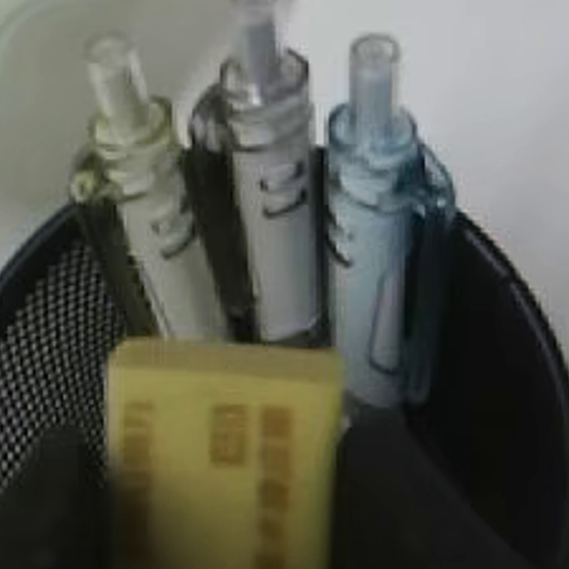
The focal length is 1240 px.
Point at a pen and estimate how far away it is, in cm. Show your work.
Location: (393, 206)
Endpoints: (327, 222), (453, 222)
Apparent size = 453 - 327 = 126 px
Physical size ≈ 1.4 cm
Distance from the camera = focal length * physical size / apparent size = 1240 * 1.4 / 126 = 13.8 cm
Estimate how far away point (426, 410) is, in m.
0.161
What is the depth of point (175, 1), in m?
0.282
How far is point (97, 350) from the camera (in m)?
0.182
